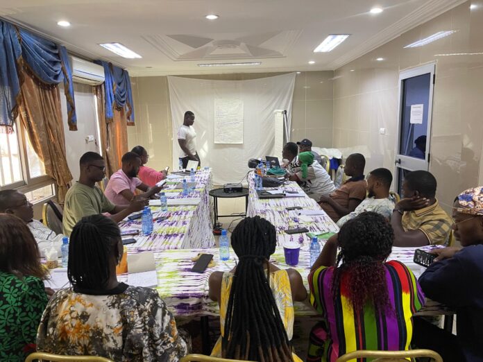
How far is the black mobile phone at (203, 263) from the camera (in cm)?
181.5
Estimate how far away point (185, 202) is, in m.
3.410
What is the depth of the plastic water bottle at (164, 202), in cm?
325.1
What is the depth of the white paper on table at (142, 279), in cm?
168.3
